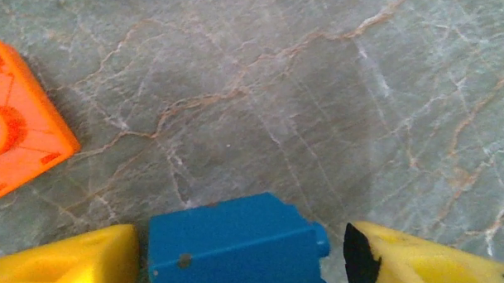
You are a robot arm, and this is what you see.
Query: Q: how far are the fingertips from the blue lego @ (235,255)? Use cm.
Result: About 2 cm from the blue lego @ (235,255).
